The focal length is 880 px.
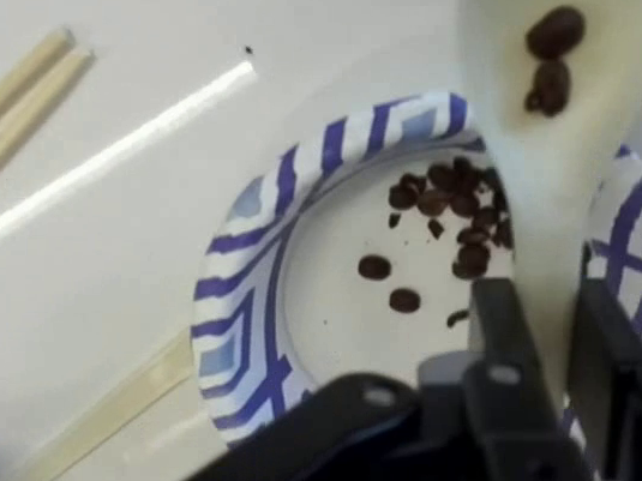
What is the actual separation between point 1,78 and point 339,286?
11.7 centimetres

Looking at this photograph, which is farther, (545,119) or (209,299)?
(209,299)

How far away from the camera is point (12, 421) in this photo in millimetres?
304

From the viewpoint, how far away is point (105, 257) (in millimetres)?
280

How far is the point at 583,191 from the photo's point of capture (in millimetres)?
160

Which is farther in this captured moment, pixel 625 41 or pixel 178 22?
pixel 178 22

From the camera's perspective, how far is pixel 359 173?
0.877ft

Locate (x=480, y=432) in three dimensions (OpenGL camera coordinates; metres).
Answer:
(0.020, -0.024, -0.107)

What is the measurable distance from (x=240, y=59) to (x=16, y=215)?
0.085 m

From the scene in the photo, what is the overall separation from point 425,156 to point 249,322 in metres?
0.072

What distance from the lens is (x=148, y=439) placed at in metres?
0.307

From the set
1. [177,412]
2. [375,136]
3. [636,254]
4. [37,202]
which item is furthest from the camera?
[177,412]

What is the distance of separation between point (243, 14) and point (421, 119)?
64mm

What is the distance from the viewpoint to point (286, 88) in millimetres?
259

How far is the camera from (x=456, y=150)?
0.263 metres

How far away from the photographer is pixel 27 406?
0.991 ft

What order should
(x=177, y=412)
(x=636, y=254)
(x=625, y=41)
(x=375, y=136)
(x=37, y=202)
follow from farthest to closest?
(x=177, y=412)
(x=37, y=202)
(x=636, y=254)
(x=375, y=136)
(x=625, y=41)

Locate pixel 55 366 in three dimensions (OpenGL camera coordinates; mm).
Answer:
(-87, -42, -296)

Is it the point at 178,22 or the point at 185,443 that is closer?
the point at 178,22

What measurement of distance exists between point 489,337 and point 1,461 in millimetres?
225

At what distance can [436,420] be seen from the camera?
12.4 centimetres

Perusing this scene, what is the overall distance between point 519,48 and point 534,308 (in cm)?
4.9

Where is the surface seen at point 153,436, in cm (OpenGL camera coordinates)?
(-5.7, -6.7, -30.6)
